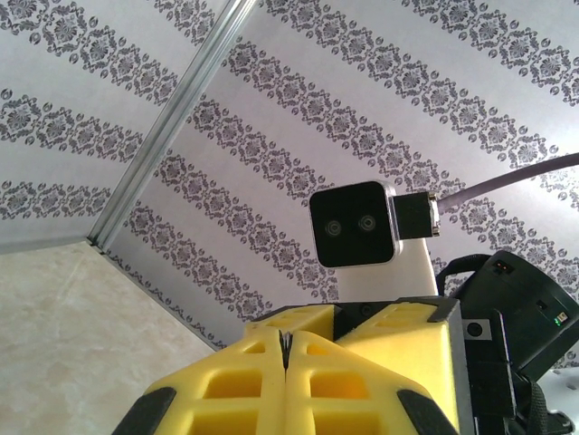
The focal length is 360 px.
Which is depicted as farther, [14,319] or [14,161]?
[14,161]

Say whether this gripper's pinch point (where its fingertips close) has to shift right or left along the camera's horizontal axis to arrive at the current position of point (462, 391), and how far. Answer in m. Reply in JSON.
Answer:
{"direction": "right", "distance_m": 0.054}

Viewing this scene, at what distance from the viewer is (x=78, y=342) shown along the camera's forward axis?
48.1cm

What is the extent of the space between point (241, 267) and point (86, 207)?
0.331 m

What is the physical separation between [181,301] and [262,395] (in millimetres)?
747

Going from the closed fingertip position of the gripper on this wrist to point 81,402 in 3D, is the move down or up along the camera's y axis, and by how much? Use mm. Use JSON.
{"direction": "down", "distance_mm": 178}

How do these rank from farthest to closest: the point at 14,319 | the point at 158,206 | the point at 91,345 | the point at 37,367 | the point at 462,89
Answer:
the point at 158,206, the point at 462,89, the point at 91,345, the point at 14,319, the point at 37,367

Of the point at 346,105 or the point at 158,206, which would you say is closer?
the point at 346,105

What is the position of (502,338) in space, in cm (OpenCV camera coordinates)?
(9.5, 5.1, 15.3)

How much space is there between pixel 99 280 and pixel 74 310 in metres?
0.101

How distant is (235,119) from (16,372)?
53.6cm

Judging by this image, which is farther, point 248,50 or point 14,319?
point 248,50

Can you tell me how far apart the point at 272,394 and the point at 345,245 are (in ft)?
0.425

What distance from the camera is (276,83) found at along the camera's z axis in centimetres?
70.0

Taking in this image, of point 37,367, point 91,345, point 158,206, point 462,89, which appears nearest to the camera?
point 37,367

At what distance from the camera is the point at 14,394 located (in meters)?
0.373

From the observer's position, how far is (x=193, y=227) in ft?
2.465

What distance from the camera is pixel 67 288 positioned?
21.99 inches

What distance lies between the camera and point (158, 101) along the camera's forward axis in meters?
0.697

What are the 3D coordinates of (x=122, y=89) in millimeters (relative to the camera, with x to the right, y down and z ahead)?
(-273, -222, 599)

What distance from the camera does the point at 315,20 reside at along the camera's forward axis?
678mm

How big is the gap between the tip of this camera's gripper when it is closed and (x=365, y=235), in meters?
0.101

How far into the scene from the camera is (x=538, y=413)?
219 mm

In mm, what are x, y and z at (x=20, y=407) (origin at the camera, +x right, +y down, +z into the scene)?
(-273, 194, 366)

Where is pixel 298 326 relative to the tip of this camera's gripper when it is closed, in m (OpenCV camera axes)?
(0.004, 0.003, 0.032)

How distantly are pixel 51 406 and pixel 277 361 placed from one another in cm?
43.6

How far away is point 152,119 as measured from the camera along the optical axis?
2.335ft
